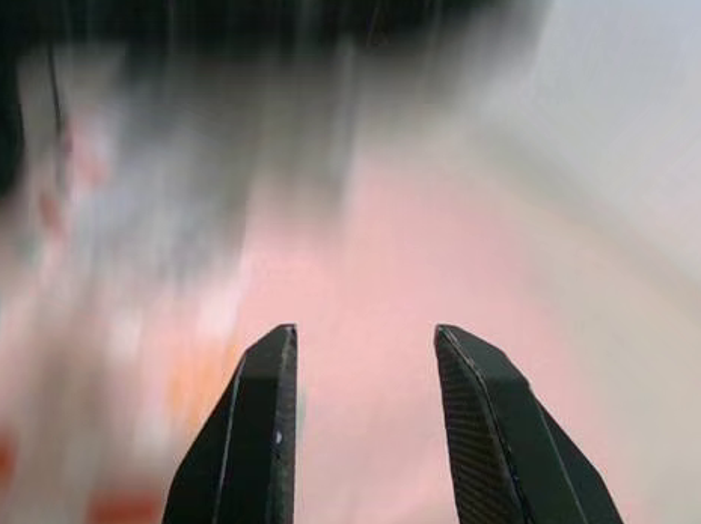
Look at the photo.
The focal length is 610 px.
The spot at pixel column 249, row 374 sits 0.089 m from the camera.
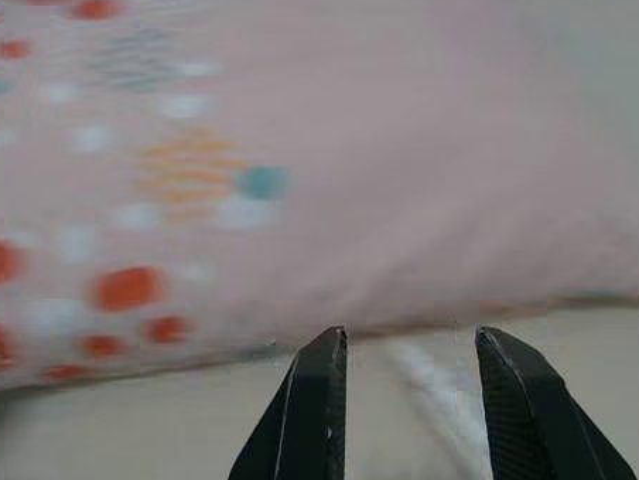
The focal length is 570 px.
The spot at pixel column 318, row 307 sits 0.340 m from the camera.
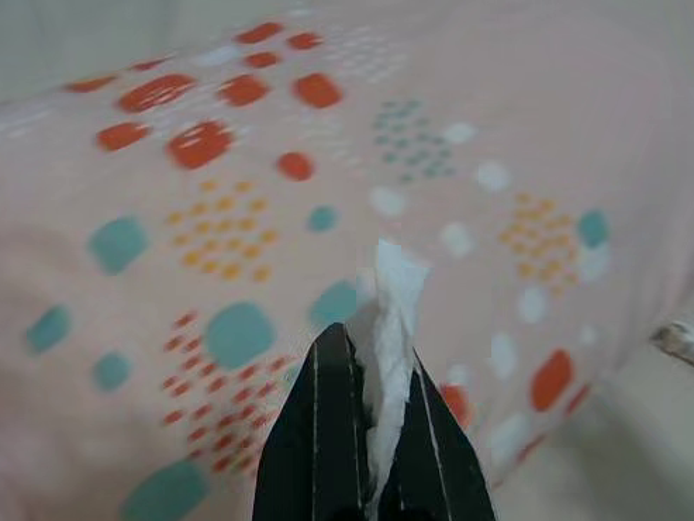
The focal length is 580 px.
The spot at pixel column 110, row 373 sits 0.237 m from the camera.
